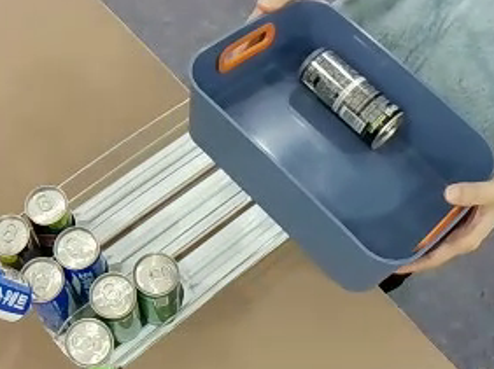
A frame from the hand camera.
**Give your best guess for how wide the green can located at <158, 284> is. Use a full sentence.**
Width-wise, the green can located at <158, 284> comes in at 0.048 metres.

